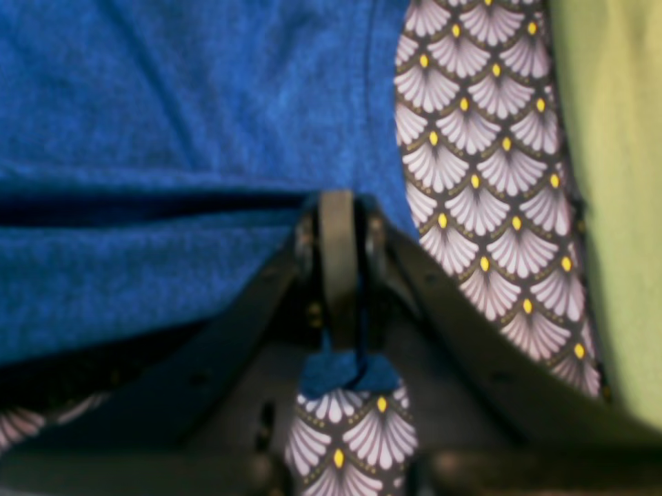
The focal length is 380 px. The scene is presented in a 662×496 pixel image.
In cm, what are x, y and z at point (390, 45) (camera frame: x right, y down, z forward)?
(2.9, -9.7, 17.8)

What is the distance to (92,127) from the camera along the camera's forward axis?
14.8cm

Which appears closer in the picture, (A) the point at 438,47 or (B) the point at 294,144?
(B) the point at 294,144

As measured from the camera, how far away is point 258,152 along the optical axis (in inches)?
6.16

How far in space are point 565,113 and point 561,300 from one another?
9.3 centimetres

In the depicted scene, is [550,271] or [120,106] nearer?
[120,106]

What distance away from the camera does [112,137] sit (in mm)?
149

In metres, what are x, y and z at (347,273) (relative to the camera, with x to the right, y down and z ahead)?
(0.005, 0.007, 0.099)

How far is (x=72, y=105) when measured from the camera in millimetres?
148

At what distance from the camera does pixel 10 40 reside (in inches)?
5.78

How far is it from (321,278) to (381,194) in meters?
0.076

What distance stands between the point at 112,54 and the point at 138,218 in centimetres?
7.1

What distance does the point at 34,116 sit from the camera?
0.144 meters

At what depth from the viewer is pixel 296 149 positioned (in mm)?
159

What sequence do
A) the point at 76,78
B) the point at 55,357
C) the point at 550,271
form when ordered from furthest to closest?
the point at 550,271
the point at 76,78
the point at 55,357

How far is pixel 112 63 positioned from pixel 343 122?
0.094 meters

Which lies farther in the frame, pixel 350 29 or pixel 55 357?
pixel 350 29

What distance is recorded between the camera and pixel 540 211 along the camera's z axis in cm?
17.7

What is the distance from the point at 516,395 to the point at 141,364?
4.77 inches

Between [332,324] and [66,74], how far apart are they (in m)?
0.140

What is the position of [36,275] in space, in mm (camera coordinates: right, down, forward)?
(-88, 8, 118)

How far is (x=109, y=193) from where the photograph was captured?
0.127 meters

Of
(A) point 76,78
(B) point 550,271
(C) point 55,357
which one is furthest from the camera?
(B) point 550,271
